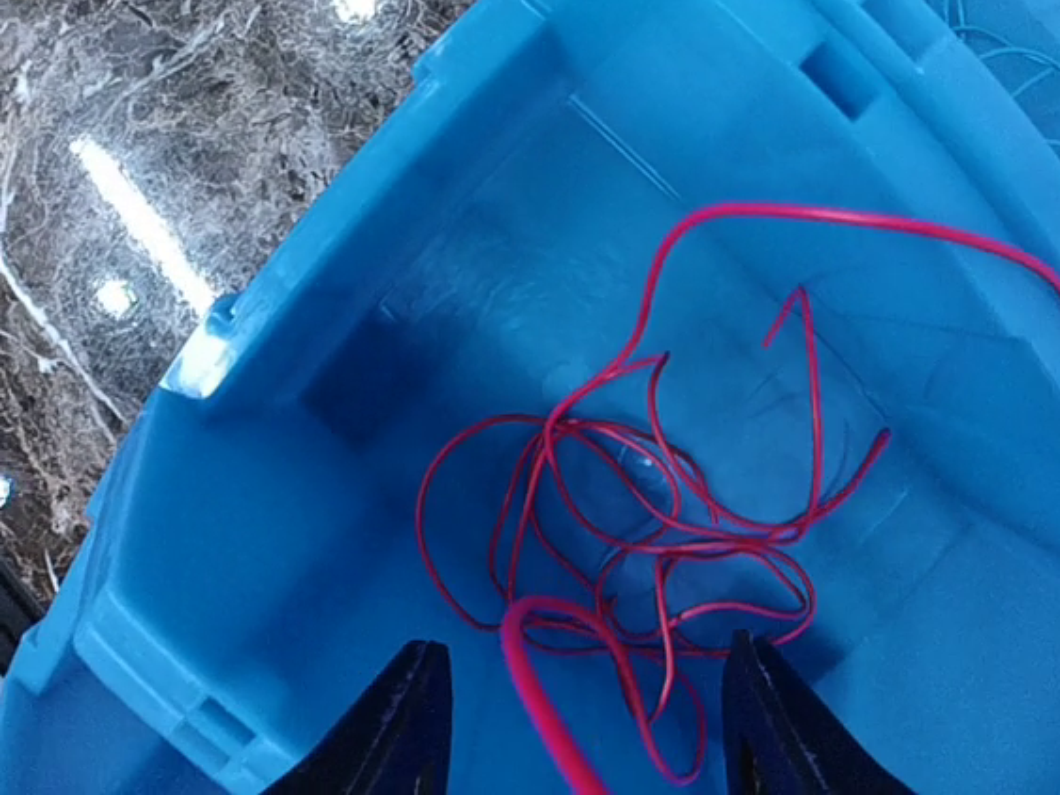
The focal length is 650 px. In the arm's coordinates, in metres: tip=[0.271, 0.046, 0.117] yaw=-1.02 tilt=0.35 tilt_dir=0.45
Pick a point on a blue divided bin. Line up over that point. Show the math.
Blue divided bin: at (697, 49)
Going straight down, the gripper lands at: (576, 479)
Error right in the picture ≈ 0.019 m
Error up in the picture ≈ 0.098 m
Picture right, in the arm's axes = (cos(yaw), sin(yaw)) = (cos(-1.02), sin(-1.02)) = (0.523, -0.852)
Picture up, in the arm's axes = (-sin(yaw), cos(yaw)) = (0.852, 0.523)
Move = error right × picture right + error up × picture up = 0.019 × (0.523, -0.852) + 0.098 × (0.852, 0.523) = (0.093, 0.035) m
Goal = tip + move = (0.271, 0.046) + (0.093, 0.035) = (0.364, 0.081) m
Distance to move = √(0.093² + 0.035²) = 0.099 m
Lined up to begin with (within 0.02 m)? 0.099 ≥ 0.02, so no
